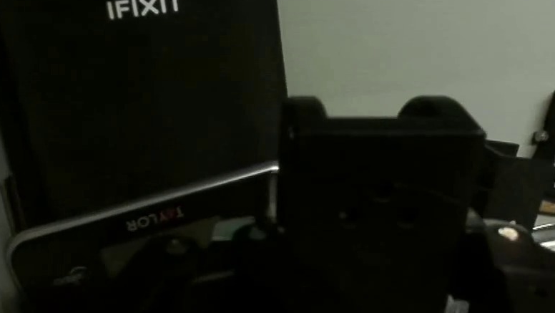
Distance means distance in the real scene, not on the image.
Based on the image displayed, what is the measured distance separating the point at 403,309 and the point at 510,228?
0.113 ft

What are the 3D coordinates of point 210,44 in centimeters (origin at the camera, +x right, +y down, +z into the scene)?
(-3.3, -5.4, 25.2)

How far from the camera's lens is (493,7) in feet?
0.960

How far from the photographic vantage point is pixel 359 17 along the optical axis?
0.285 metres

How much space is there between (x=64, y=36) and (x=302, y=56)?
123 mm

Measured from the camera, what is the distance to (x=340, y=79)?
0.295 metres

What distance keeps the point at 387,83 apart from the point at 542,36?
0.092 meters

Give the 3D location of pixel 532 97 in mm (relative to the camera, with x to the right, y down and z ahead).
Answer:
(149, -35, 313)

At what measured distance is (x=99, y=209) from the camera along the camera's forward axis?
0.850 feet

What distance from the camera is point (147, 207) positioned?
0.258 m

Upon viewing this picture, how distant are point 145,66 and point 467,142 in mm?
170

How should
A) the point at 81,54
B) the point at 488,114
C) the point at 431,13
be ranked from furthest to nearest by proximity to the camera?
the point at 488,114 > the point at 431,13 > the point at 81,54

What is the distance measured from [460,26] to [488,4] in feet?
0.061

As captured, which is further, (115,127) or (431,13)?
(431,13)

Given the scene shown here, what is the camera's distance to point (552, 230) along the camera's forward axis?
0.329 m

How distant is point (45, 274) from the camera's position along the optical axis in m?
0.256

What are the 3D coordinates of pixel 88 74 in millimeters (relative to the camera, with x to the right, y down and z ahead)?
(-90, -39, 244)

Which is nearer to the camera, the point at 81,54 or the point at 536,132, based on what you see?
the point at 81,54

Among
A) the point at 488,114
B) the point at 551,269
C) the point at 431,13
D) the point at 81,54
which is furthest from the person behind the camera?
the point at 488,114

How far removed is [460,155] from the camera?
0.123 metres

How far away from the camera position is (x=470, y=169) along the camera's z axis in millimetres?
125

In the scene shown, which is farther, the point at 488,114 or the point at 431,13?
the point at 488,114

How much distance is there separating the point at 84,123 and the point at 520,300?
0.212 m
